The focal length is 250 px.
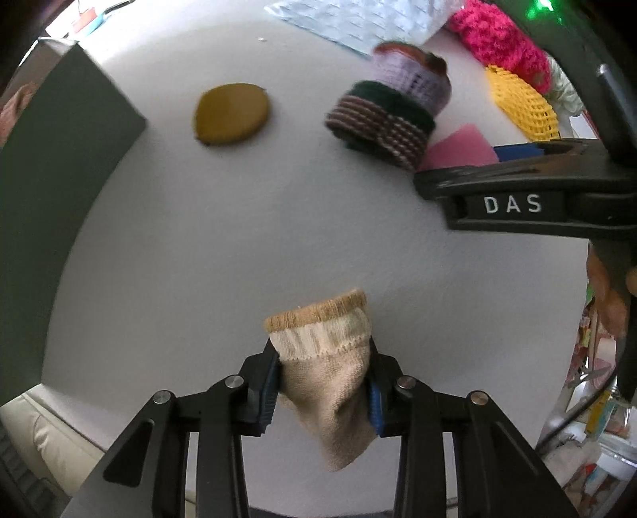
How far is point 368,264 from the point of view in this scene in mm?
129

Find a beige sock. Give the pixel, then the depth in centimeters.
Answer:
[324, 382], 8.1 centimeters

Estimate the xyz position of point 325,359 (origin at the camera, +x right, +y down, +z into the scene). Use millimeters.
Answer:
(1, 31, 83)

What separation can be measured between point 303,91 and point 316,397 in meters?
0.17

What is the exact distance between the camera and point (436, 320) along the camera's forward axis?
13.4cm

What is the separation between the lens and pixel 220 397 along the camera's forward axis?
64 mm

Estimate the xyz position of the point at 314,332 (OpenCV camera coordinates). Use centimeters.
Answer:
(-0.2, 2.1, 8.5)

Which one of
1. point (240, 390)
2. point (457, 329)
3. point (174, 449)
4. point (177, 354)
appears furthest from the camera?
point (457, 329)

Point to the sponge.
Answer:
(458, 149)

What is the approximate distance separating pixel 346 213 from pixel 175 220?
3.70 inches

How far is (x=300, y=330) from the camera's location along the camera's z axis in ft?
0.28

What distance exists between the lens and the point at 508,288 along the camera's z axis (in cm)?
14.3

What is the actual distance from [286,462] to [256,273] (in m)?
0.12

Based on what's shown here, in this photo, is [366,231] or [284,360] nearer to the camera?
[284,360]

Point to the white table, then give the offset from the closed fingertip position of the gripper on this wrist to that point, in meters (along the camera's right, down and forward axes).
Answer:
(239,239), offset (-0.042, -0.052, -0.010)

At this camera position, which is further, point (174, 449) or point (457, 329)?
point (457, 329)

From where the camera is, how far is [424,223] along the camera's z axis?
13.4 centimetres

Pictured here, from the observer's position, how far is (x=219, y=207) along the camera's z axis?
0.391 feet

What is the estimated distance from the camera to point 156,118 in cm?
11.3

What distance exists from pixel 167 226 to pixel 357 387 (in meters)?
0.12
